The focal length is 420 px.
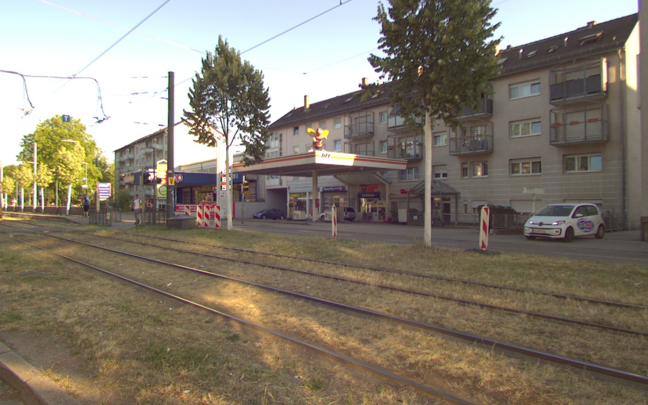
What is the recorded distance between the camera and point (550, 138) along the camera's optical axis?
31571 millimetres

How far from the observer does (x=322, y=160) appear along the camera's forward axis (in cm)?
3135

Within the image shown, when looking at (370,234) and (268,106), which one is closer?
(268,106)

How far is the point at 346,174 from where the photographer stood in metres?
43.6

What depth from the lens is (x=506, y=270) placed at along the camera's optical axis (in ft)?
28.3

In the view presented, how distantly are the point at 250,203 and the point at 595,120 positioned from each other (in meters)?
39.5

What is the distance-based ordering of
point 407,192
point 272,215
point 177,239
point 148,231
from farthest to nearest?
1. point 272,215
2. point 407,192
3. point 148,231
4. point 177,239

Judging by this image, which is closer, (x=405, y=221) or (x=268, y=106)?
(x=268, y=106)

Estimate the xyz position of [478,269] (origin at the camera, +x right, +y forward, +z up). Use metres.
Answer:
(3.10, 8.86, -1.32)

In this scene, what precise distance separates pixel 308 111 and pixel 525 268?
165 feet

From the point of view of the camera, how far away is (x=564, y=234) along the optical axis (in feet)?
55.2

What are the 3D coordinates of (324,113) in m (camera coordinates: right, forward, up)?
(-0.05, 51.27, 10.50)

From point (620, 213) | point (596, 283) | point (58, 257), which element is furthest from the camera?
point (620, 213)

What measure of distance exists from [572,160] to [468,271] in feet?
92.9

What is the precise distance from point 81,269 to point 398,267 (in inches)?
271

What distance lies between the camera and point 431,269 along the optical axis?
9.13m

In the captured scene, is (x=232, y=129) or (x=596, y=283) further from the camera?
(x=232, y=129)

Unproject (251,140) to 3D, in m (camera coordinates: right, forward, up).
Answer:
(-3.15, 17.99, 2.61)

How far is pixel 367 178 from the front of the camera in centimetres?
4337

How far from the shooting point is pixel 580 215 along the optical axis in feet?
56.5

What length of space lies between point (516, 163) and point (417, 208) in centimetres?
955

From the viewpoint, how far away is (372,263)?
9.96m

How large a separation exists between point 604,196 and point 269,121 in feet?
81.3
